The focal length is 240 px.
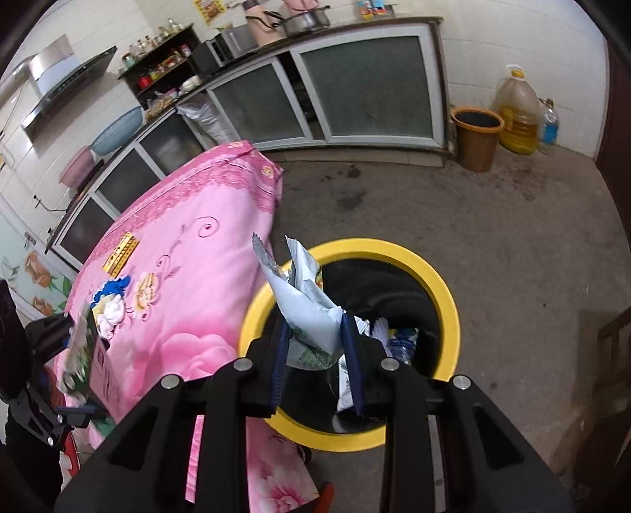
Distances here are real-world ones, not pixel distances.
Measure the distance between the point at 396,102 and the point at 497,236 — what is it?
68.5 cm

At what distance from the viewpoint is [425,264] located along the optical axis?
274 millimetres

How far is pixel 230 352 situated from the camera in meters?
0.269

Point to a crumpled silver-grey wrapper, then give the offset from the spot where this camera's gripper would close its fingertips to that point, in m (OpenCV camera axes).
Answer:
(304, 304), offset (-0.006, -0.014, -0.019)

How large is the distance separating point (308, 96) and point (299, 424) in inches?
49.16

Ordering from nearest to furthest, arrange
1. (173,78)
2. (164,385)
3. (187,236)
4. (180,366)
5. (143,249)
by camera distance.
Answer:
(164,385)
(180,366)
(187,236)
(143,249)
(173,78)

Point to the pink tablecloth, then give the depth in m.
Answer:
[185,257], 0.372 m

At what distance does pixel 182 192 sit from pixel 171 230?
0.150 metres

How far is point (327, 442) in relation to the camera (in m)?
0.191

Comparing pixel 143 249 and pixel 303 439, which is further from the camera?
pixel 143 249

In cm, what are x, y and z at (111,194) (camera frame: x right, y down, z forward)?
(-139.2, -41.6, 117.3)

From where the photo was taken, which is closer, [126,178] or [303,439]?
[303,439]

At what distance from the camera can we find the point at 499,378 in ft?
1.583

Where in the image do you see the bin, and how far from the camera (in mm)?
[446, 292], 243 mm

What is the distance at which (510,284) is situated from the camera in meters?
0.620

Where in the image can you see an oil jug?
[517, 115]

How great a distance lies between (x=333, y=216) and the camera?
3.530 feet

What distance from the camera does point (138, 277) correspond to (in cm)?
39.9

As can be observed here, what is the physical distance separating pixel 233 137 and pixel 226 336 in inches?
65.48

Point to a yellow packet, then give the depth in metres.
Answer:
(120,253), 0.453 metres

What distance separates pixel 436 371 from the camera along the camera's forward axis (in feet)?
0.667

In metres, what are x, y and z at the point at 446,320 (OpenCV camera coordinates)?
(0.141, 0.070, 0.228)

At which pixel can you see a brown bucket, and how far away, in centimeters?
(477, 138), 78.3 centimeters
